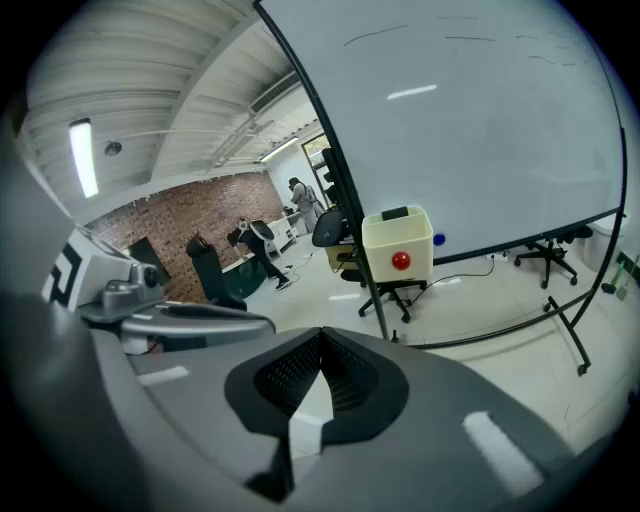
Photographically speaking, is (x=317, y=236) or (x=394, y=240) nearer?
(x=394, y=240)

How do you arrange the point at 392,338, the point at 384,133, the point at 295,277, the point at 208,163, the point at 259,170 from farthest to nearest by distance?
the point at 259,170, the point at 208,163, the point at 295,277, the point at 392,338, the point at 384,133

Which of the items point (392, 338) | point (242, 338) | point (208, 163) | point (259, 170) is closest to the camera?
point (242, 338)

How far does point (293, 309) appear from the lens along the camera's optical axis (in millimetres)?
1753

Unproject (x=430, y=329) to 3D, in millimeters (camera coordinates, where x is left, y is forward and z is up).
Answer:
(-755, 851, -523)

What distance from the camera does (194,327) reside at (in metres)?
0.07

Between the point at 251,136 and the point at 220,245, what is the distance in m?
2.56

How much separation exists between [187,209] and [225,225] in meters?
0.98

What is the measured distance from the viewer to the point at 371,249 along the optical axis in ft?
0.80

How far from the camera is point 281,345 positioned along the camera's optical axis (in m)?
0.07

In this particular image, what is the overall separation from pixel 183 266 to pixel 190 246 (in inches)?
86.28

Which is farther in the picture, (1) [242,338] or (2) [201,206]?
(2) [201,206]

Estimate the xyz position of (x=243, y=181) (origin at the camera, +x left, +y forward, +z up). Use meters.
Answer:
(2.247, 3.835, 2.095)

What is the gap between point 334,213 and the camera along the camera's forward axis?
96.5 centimetres

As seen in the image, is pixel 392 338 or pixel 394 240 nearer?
pixel 394 240

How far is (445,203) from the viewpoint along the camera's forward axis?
24.5 cm

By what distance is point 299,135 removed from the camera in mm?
3306

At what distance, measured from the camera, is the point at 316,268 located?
7.600ft

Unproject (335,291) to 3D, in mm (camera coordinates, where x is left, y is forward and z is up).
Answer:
(-159, 1675, -424)

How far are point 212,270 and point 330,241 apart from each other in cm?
104.8

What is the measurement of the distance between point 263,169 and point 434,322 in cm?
547.0

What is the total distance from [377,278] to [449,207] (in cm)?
21.0

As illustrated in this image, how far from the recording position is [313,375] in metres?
0.09
